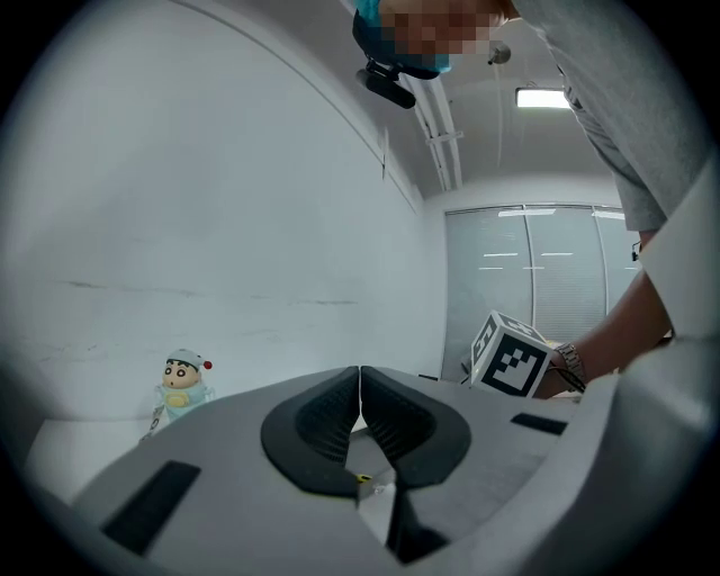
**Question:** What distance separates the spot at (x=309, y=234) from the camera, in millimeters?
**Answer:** I'd estimate 638 mm.

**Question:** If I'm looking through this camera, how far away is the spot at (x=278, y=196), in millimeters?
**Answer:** Looks like 513 mm.

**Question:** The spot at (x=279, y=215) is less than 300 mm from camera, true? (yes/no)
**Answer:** No.

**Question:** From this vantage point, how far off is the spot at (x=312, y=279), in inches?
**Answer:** About 25.7 in.

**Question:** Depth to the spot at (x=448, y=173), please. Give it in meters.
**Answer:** Close to 1.804 m.

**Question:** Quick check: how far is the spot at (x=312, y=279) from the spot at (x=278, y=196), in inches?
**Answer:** Close to 13.0 in.

